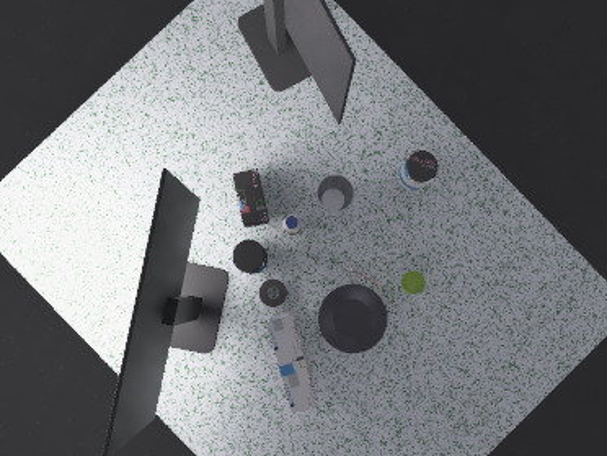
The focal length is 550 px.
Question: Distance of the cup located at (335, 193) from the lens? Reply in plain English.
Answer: The camera is separated from the cup located at (335, 193) by 4.7 feet.

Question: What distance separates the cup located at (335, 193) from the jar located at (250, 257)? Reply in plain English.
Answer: The direct distance between the cup located at (335, 193) and the jar located at (250, 257) works out to 0.9 feet.

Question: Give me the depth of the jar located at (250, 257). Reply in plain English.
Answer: From the lens, the jar located at (250, 257) is about 4.3 feet away.

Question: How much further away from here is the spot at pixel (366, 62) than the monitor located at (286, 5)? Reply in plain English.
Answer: The distance from the camera to the spot at pixel (366, 62) exceeds that to the monitor located at (286, 5) by 0.8 feet.

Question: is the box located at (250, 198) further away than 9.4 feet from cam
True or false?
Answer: false

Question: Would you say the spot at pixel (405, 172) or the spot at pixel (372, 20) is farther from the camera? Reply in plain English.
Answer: From the camera's viewpoint, the farther of the spot at pixel (405, 172) and the spot at pixel (372, 20) is the spot at pixel (372, 20).

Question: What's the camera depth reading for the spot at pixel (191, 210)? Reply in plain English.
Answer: The spot at pixel (191, 210) has a depth from the camera of 3.9 feet.

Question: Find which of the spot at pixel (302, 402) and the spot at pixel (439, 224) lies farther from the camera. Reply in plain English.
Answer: Of the spot at pixel (302, 402) and the spot at pixel (439, 224), the more distant from the viewpoint is the spot at pixel (439, 224).

